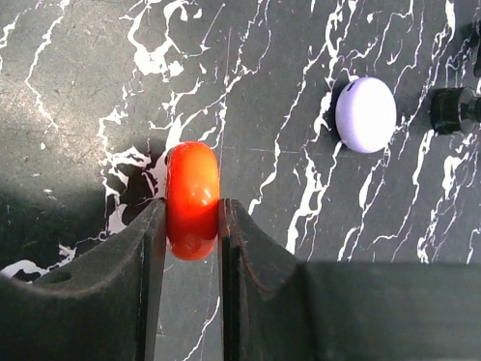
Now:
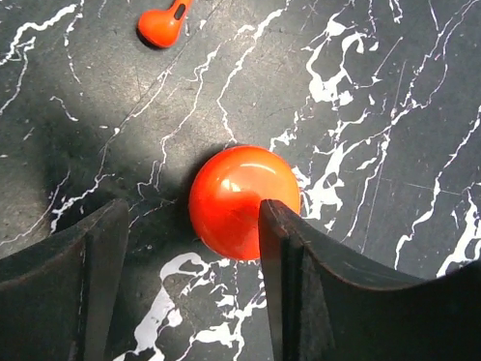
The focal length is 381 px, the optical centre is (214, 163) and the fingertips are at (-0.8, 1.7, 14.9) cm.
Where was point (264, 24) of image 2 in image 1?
out of view
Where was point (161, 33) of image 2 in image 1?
out of view
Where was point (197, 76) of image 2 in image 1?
out of view
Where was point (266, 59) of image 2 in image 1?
[79, 31]
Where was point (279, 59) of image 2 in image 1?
[95, 30]
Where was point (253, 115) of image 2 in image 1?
[74, 95]
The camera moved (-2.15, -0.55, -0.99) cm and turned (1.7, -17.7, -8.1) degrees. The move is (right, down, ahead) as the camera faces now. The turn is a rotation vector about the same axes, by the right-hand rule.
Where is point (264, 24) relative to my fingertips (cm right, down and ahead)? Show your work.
In image 1: out of view, so can't triangulate
Estimated depth ≈ 17.3 cm
Right of the camera = (x − centre x) × depth ÷ focal length = (264 − 214) × 17.3 ÷ 381 = 2.3 cm
Down from the camera = (y − centre y) × depth ÷ focal length = (24 − 163) × 17.3 ÷ 381 = -6.3 cm
Offset = (right, down, depth) − fingertips = (2.3, -6.3, 17.3) − (-0.8, 1.7, 14.9) = (3.1, -8.0, 2.4) cm
Between the fingers? no
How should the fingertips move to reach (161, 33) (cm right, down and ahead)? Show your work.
In image 1: out of view, so can't triangulate
Estimated depth ≈ 14.9 cm
Right of the camera = (x − centre x) × depth ÷ focal length = (161 − 214) × 14.9 ÷ 381 = -2.1 cm
Down from the camera = (y − centre y) × depth ÷ focal length = (33 − 163) × 14.9 ÷ 381 = -5.1 cm
Offset = (right, down, depth) − fingertips = (-2.1, -5.1, 14.9) − (-0.8, 1.7, 14.9) = (-1.3, -6.8, 0.0) cm
Between the fingers? no
